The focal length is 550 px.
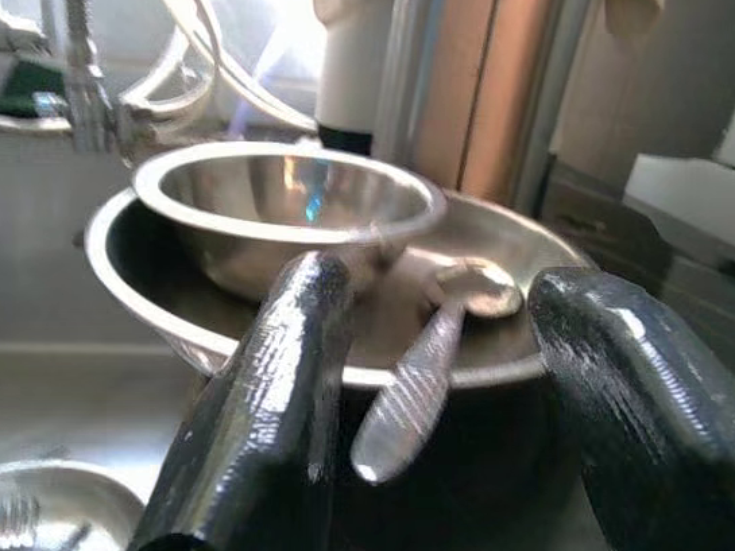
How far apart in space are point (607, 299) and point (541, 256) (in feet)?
0.567

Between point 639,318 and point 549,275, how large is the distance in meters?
0.025

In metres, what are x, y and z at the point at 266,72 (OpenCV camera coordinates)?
(-0.092, -0.187, 0.494)

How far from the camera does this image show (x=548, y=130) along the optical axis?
322 millimetres

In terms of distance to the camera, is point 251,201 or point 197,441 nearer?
point 197,441

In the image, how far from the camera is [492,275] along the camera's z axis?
0.753 feet

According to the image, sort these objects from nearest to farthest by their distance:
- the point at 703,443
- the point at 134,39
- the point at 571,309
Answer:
the point at 703,443 → the point at 571,309 → the point at 134,39

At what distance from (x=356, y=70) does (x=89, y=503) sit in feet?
1.169

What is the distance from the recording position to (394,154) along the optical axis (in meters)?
0.331

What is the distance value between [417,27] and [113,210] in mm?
206

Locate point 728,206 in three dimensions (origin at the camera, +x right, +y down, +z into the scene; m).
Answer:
(0.292, -0.055, 0.433)

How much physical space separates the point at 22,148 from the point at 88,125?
6.10 inches

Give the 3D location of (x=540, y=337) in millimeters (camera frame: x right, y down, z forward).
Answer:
(31, 11, 97)

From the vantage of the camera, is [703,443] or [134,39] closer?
[703,443]

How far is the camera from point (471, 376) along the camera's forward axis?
0.134 meters

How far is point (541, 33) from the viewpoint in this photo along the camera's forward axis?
11.71 inches

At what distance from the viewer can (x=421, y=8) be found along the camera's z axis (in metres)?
0.303

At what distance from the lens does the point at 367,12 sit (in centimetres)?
39.0

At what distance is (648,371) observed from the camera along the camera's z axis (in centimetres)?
6.4

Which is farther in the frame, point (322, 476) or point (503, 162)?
point (503, 162)

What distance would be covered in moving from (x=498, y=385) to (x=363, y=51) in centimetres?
33.5

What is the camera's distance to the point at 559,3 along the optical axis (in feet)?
0.955

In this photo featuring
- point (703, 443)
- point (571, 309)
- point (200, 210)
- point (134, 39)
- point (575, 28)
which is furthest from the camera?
point (134, 39)
